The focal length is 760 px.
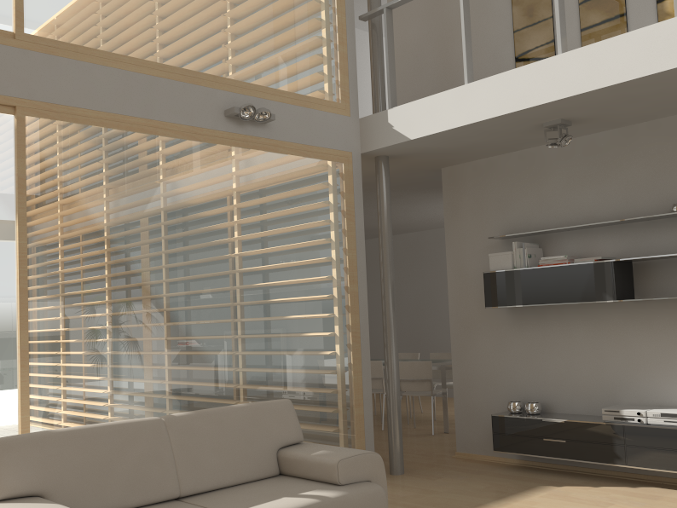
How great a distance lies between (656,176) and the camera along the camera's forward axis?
5.57 metres

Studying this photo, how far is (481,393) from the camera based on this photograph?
6.73 m

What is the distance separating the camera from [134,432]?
394 cm

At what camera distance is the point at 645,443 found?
17.3 feet

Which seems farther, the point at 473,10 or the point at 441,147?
the point at 473,10

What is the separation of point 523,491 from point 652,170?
2.57m

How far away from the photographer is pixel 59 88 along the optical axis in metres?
4.71

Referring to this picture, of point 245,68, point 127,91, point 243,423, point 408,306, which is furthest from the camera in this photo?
point 408,306

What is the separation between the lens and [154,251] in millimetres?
5030

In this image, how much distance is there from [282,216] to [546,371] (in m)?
2.54

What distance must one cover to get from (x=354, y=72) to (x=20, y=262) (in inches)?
126

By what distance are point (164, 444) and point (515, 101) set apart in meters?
3.22

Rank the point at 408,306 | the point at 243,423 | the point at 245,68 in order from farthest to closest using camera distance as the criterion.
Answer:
the point at 408,306
the point at 245,68
the point at 243,423

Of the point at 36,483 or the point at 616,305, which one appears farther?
the point at 616,305

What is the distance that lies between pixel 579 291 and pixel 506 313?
0.97m

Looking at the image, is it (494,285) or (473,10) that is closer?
(494,285)

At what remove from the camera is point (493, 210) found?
21.9 feet

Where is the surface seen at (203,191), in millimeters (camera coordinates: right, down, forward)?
(-938, -436, 5322)

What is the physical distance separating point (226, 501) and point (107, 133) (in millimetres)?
2447

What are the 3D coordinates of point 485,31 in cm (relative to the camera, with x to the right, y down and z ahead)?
(133, -201, 680)

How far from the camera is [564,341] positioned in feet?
20.1

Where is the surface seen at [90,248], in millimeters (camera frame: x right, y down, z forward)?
(-1525, -33, 4745)

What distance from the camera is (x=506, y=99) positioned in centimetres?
527
